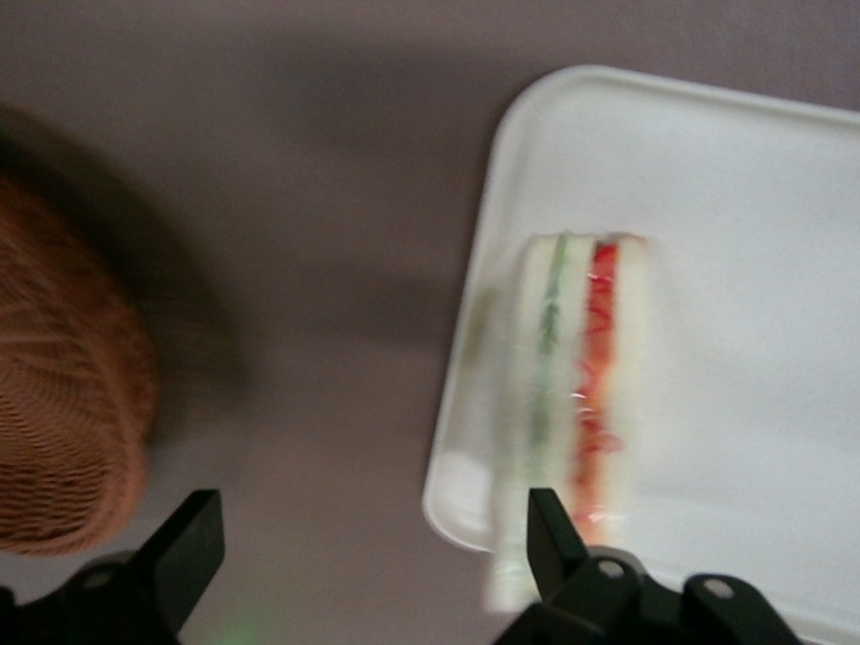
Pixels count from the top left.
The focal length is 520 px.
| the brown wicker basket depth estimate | 309 mm |
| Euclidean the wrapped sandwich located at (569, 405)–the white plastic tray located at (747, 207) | 109 mm |
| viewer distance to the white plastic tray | 210 mm |
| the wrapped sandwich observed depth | 203 mm |
